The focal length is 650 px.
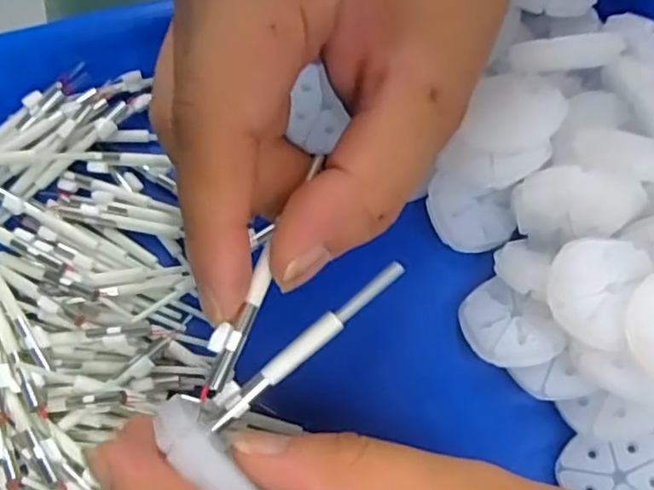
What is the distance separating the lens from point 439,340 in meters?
0.257

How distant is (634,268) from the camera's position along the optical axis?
22.8 centimetres

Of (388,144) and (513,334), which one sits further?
(513,334)

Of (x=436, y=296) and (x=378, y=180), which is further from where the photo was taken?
(x=436, y=296)

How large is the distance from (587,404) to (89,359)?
7.09 inches

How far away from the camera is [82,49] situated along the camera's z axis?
0.264m

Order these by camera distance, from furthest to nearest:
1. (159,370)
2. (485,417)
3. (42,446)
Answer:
(485,417) → (159,370) → (42,446)

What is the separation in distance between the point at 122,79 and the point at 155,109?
0.079 meters

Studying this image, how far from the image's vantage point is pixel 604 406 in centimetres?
23.1

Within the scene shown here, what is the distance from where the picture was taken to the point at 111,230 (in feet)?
0.828

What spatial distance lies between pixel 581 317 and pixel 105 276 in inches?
6.57

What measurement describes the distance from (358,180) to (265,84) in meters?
0.031

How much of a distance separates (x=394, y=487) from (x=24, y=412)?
0.453 feet

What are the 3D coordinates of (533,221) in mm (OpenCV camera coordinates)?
(75, -7, 251)

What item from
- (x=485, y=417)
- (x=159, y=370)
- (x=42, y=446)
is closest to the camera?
(x=42, y=446)

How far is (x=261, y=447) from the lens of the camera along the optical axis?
6.05 inches

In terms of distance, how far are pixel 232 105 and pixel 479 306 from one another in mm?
140

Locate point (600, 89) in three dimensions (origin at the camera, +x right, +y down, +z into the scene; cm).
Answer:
(10.2, -5.7, 26.5)

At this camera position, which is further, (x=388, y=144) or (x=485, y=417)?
(x=485, y=417)

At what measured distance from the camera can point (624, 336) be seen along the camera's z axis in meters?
0.216

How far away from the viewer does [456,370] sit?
10.04 inches

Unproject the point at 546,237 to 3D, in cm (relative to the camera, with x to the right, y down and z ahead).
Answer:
(8.1, -0.2, 25.5)

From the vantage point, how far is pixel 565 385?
232 millimetres
